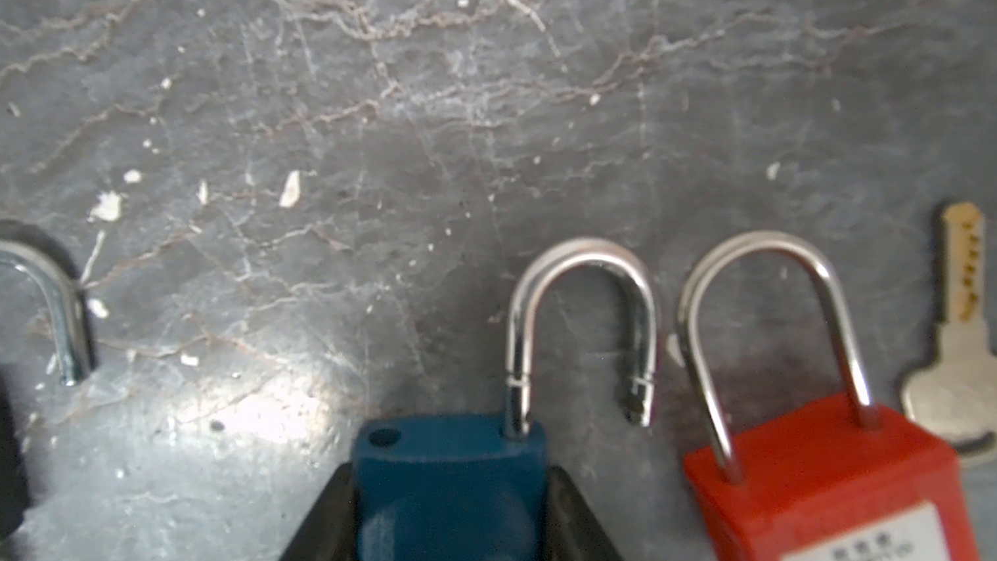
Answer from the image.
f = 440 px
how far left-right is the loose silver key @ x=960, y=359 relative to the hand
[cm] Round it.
11 centimeters to the right.
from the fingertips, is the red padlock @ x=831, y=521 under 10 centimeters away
Yes.
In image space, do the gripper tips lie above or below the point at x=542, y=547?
Above.
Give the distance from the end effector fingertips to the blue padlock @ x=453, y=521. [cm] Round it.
2 centimeters.
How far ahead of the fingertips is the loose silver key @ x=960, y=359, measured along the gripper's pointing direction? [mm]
8 millimeters.
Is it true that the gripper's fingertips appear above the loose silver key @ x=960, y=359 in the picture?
No.
